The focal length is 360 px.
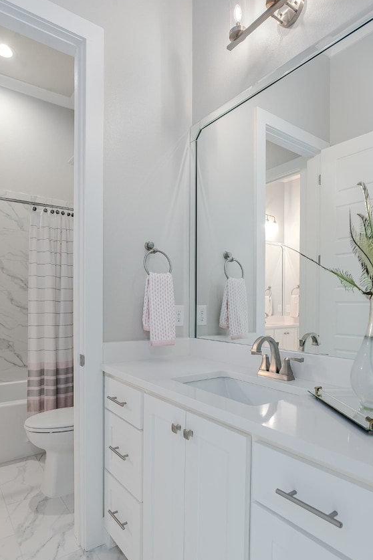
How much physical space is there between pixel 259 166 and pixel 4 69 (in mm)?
2323

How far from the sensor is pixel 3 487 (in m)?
2.07

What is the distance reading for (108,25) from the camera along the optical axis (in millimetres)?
1679

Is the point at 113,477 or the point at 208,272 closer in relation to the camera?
the point at 113,477

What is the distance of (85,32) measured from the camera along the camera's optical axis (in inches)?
62.4

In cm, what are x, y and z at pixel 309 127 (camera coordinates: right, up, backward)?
(46, 56, -135)

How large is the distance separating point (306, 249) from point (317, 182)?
0.25 m

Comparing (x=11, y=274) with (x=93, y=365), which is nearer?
(x=93, y=365)

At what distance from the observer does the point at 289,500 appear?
0.76m

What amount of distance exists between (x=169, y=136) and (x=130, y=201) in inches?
17.6

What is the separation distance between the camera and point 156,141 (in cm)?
185

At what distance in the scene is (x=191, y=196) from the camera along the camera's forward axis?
1.99 metres

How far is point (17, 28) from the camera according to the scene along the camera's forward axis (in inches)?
58.7

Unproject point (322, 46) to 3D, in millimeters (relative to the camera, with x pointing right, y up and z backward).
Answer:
(487, 837, -1310)

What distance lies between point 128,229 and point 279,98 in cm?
87

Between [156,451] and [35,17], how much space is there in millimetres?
1744

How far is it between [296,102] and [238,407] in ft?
3.82

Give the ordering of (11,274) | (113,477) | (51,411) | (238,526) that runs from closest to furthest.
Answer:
(238,526) < (113,477) < (51,411) < (11,274)

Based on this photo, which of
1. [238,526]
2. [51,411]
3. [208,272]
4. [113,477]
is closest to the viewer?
[238,526]

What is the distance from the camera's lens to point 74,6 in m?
1.57

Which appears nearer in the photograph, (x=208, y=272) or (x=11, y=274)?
(x=208, y=272)

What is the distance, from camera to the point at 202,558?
0.99 metres

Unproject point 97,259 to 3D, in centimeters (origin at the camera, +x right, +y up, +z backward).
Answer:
(-40, 9, -161)
